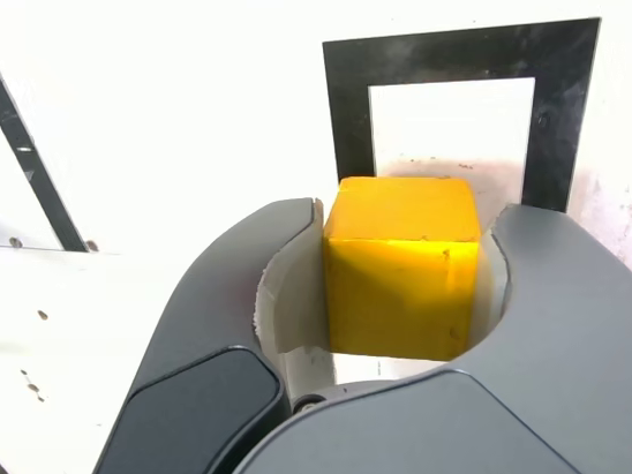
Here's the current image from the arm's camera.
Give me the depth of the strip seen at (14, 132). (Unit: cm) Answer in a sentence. Seen from the camera, the strip seen at (14, 132) lies at a depth of 25.0 cm.
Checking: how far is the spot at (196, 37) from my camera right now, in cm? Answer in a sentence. Relative to the camera, the spot at (196, 37) sits at a depth of 19.2 cm.
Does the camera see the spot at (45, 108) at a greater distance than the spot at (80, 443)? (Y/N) N
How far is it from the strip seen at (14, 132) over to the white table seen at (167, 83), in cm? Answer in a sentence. As the crow flies, the strip seen at (14, 132) to the white table seen at (167, 83) is 10.8 cm.
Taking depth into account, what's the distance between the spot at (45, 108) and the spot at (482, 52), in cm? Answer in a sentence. In the real scene, the spot at (45, 108) and the spot at (482, 52) are separated by 21.3 cm, point to point.
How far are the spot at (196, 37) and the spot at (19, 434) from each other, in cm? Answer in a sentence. The spot at (19, 434) lies at a distance from the spot at (196, 37) of about 49.3 cm.
